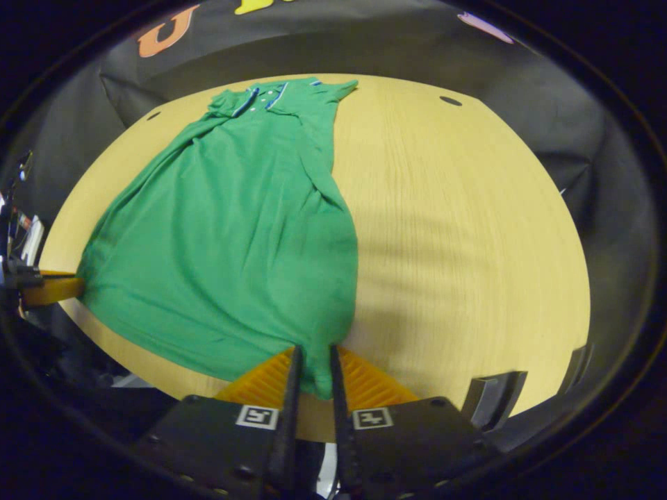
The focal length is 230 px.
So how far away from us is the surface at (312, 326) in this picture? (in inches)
about 5.8 inches
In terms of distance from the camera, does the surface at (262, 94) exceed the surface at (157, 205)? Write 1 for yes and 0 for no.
1
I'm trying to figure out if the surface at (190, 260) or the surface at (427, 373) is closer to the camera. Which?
the surface at (427, 373)
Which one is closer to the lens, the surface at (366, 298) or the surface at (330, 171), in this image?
the surface at (366, 298)
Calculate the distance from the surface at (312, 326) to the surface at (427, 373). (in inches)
about 3.9 inches
